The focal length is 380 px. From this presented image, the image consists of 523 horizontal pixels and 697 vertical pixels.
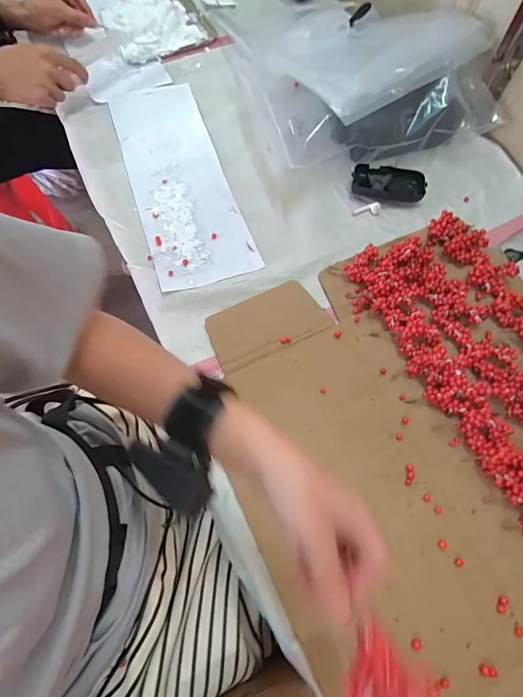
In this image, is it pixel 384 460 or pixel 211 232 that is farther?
pixel 211 232

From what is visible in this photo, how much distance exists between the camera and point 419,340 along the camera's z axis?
0.48 metres

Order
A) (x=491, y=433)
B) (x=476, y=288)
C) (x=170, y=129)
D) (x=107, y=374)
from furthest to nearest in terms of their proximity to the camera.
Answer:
(x=170, y=129) > (x=476, y=288) > (x=491, y=433) > (x=107, y=374)

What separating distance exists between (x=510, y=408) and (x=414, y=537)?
0.631ft

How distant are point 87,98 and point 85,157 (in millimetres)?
138

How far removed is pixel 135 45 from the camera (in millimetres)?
698

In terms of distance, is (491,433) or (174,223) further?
(174,223)

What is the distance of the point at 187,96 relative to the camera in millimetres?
667

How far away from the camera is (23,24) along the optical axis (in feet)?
2.29

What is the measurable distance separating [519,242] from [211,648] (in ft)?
2.17

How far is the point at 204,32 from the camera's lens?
2.431 ft

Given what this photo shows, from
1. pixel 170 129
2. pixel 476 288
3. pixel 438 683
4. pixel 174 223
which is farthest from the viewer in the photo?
pixel 170 129

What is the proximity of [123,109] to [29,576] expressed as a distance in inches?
28.32

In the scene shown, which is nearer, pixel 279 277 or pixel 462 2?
pixel 279 277

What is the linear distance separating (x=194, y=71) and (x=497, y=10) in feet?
1.63

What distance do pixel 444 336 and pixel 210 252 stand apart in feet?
1.12

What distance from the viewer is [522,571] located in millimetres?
393

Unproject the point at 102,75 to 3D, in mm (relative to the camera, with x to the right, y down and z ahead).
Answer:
(-290, -499, 691)

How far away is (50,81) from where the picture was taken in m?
0.57

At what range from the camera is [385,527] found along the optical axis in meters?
0.41

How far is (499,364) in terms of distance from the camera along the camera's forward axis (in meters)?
0.47

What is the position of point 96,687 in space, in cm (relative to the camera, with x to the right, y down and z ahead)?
(-14.4, 29.5, 33.0)

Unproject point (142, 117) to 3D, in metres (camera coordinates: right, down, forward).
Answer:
(-0.202, -0.393, 0.645)
